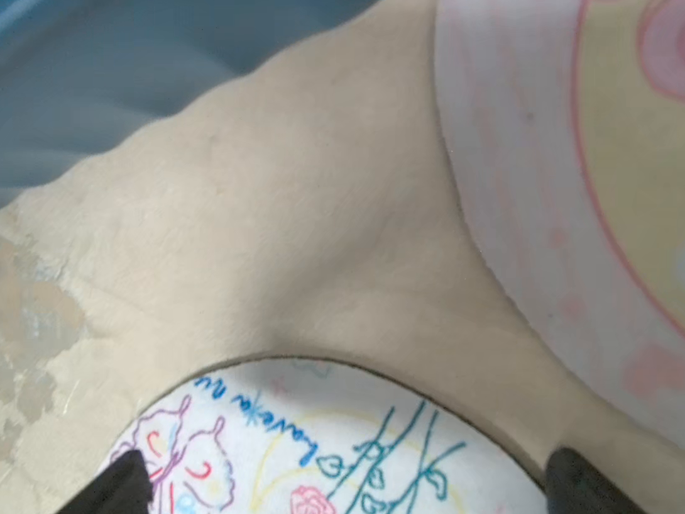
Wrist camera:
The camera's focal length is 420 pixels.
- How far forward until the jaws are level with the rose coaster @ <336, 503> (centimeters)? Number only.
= 0.9
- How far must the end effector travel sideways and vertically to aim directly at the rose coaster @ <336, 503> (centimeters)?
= 0.4 to the left; 2.1 down
